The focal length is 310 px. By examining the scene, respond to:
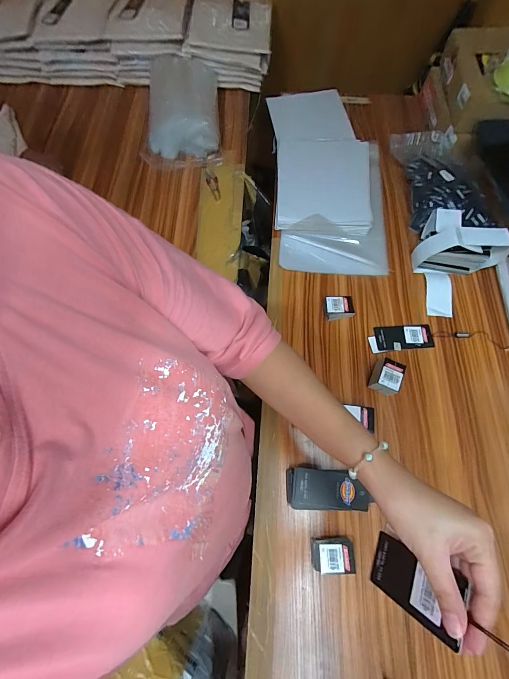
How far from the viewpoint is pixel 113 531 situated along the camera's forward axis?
218 mm

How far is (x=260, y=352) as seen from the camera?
0.349 meters

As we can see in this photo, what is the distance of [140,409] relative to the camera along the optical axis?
22.5 cm

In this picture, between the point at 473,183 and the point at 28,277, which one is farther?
the point at 473,183

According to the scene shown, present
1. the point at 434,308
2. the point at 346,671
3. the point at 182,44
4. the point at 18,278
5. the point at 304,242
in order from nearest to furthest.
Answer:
the point at 18,278 < the point at 346,671 < the point at 434,308 < the point at 304,242 < the point at 182,44

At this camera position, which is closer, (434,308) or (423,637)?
(423,637)

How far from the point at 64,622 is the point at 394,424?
0.520m

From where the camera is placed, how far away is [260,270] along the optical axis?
795mm

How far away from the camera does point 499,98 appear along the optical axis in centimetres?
66.9

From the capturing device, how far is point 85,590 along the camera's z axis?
19.0 centimetres

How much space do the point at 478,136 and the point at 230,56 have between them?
65.5 cm

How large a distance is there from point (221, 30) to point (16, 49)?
56.5 centimetres

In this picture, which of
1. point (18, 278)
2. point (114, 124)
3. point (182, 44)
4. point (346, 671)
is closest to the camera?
point (18, 278)

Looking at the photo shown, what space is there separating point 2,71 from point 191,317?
1.172 metres

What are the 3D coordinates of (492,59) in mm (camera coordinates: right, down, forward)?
(544, -641, 710)

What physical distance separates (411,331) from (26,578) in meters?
0.633

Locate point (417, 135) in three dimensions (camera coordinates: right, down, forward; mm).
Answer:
(390, -488, 743)

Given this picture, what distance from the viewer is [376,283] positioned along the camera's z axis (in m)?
0.640

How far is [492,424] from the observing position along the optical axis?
1.807 feet

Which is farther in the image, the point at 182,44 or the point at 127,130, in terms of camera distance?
the point at 127,130

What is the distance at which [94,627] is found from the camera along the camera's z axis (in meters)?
0.195

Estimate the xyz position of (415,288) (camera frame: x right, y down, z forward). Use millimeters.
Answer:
(339, -107, 652)

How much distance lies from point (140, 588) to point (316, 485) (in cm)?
31.3
